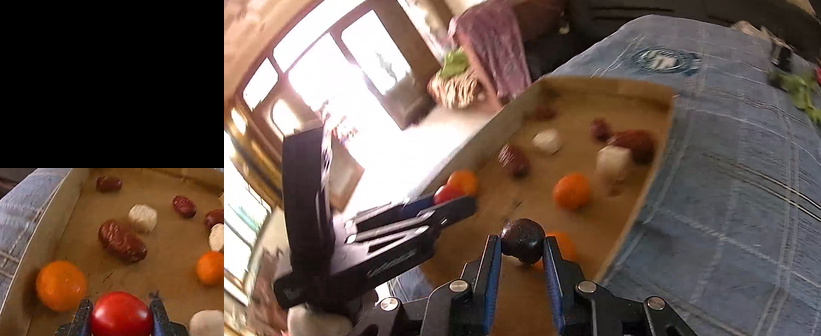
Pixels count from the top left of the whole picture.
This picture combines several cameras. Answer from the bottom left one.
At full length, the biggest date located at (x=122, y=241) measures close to 4.2 cm.
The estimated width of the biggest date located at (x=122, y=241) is 2.8 cm.
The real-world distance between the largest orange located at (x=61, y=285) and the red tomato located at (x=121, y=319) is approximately 5.1 cm.
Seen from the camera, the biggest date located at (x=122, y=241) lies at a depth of 17.5 cm.
